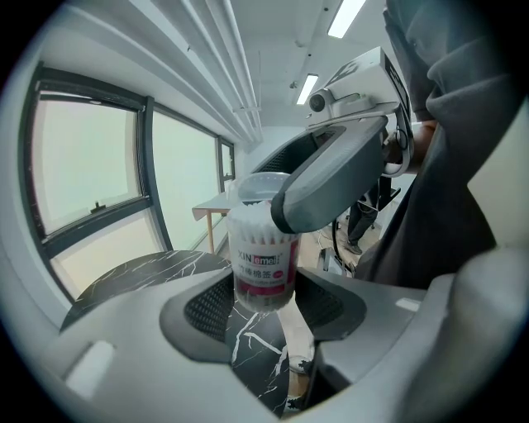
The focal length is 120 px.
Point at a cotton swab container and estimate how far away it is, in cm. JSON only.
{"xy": [264, 265], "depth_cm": 6.8}
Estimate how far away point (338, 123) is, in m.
0.082
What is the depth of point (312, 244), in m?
1.767
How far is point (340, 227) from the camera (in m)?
2.228
